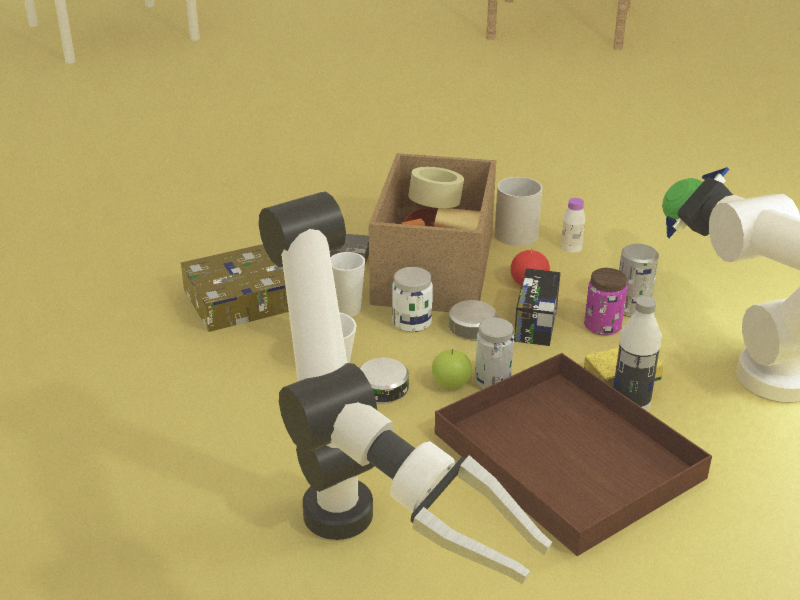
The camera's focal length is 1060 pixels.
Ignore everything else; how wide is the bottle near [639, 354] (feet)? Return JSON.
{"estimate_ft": 0.2}
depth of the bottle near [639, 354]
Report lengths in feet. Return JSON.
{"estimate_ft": 5.3}
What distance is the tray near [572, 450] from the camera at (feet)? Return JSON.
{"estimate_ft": 5.3}
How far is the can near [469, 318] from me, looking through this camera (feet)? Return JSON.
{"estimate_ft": 6.1}
